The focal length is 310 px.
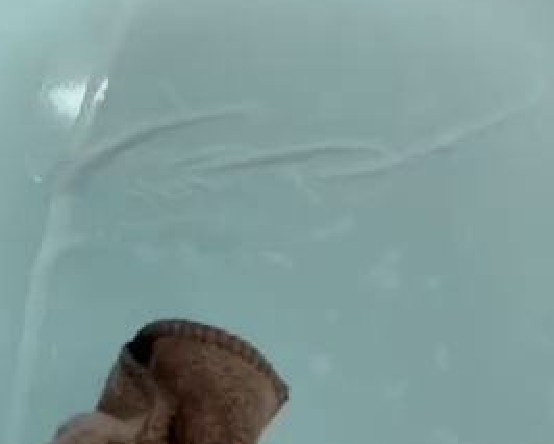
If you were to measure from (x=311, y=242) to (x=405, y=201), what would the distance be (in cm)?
4.3

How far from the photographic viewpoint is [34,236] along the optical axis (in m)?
0.123

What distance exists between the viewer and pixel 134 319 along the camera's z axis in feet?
0.364

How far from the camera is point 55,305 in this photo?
0.362ft

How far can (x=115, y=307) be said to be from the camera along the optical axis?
0.369 ft

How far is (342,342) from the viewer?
0.378 ft

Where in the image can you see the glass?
(375, 224)

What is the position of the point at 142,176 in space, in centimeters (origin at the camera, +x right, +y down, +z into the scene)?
(-5.7, -2.3, 13.7)

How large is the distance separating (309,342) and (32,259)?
128mm

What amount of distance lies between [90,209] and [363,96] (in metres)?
0.134

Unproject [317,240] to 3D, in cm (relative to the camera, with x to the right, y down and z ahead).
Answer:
(1.5, 0.7, 12.9)

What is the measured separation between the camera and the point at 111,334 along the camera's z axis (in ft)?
0.353

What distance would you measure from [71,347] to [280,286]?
8.9 centimetres

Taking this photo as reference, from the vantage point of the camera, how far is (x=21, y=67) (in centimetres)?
17.4

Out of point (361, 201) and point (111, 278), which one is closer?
point (111, 278)

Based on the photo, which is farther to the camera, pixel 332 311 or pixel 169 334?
pixel 332 311

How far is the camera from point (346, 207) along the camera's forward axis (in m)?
0.136

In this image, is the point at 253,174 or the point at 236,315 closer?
the point at 236,315
